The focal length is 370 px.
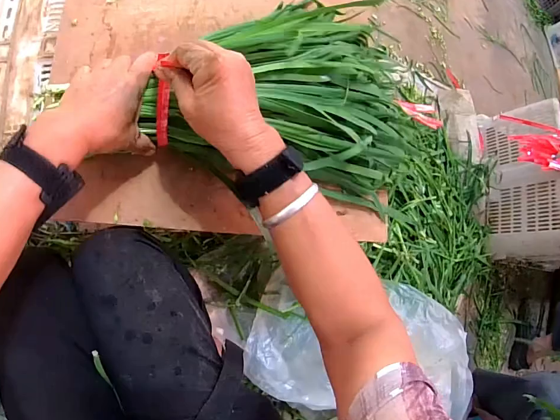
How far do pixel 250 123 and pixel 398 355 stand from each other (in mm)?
221

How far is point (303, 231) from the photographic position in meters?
0.297

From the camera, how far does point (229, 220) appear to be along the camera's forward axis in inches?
16.33

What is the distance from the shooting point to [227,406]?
1.208 feet

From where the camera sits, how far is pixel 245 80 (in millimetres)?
287

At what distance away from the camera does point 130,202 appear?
1.232ft

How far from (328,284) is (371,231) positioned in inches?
7.90

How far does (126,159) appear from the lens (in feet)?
1.254

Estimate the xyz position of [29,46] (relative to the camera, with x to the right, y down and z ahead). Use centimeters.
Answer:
(-30.7, -22.2, 35.8)

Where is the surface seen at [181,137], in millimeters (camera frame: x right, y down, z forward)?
(-100, -77, 367)

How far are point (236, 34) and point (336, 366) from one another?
1.117ft

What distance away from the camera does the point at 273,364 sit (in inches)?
25.43

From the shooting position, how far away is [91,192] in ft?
1.193

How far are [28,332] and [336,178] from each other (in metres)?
0.388

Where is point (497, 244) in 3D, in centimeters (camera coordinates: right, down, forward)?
(67.1, 9.5, 95.5)

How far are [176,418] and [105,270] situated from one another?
0.179m

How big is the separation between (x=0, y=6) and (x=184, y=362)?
541 mm

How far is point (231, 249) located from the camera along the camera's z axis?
73.1 centimetres
